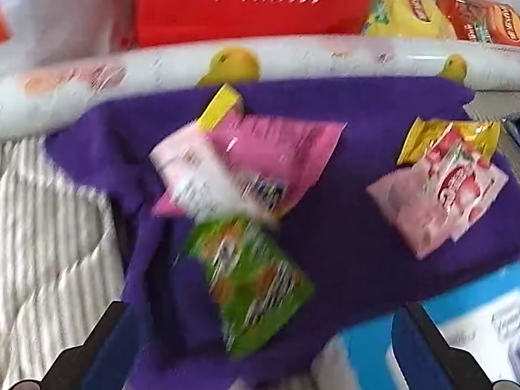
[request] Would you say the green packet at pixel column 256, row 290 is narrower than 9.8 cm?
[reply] yes
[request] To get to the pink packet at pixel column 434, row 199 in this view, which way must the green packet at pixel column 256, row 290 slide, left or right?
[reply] right
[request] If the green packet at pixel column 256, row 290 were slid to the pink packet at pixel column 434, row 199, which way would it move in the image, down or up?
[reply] up
